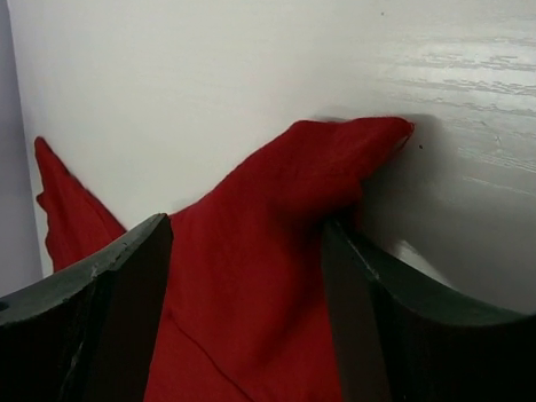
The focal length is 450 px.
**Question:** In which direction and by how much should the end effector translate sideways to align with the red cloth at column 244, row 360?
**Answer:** left 0.1 inches

